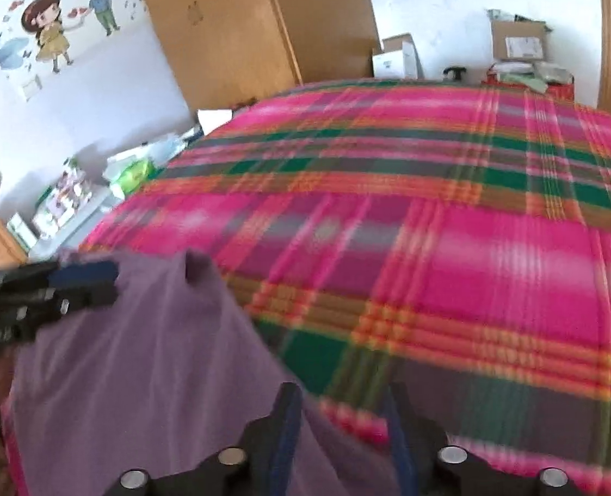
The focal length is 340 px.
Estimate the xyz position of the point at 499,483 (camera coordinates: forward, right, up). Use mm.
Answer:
(54, 44, -53)

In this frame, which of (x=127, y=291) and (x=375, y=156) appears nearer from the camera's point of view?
(x=127, y=291)

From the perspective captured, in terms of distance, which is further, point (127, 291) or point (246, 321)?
point (127, 291)

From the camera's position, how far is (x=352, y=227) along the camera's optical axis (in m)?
0.24

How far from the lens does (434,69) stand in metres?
1.22

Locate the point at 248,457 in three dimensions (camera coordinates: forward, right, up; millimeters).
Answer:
(71, -16, -51)

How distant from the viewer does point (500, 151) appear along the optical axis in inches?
10.81

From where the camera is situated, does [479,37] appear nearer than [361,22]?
Yes

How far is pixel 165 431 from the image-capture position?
0.15 meters

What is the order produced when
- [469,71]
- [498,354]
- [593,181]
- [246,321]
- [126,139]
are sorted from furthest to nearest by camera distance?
[126,139], [469,71], [593,181], [246,321], [498,354]

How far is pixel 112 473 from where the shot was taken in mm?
139

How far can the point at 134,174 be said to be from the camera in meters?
0.89

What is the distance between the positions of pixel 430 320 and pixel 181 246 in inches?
9.20

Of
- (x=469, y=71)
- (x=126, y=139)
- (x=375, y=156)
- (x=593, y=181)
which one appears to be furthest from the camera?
(x=126, y=139)

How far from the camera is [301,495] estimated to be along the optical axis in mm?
105

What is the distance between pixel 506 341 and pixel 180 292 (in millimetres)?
194

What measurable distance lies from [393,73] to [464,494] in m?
1.46

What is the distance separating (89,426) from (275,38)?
45.42 inches

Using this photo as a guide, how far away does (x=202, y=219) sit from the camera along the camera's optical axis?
0.33 m

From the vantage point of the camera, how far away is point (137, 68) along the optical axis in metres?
1.33

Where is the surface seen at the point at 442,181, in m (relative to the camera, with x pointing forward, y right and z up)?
(0.259, 0.110, 0.058)

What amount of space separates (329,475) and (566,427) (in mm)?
110

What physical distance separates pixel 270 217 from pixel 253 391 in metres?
0.17
